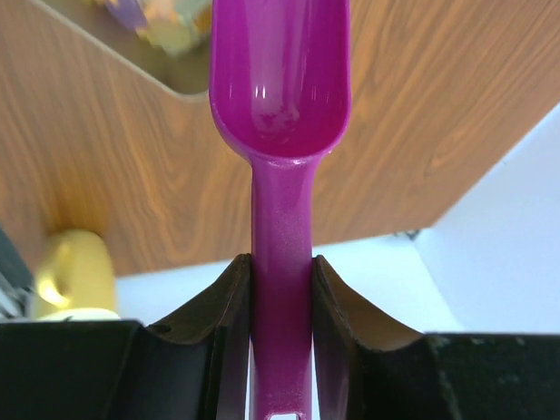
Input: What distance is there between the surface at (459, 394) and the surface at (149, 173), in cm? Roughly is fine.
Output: 38 centimeters.
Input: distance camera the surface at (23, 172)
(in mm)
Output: 322 millimeters.
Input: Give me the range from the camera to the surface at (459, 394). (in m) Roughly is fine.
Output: 0.03 meters.
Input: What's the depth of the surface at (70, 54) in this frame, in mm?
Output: 252 millimeters.
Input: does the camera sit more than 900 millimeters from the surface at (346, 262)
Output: No.
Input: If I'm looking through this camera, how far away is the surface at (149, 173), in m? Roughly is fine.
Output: 0.37 meters.
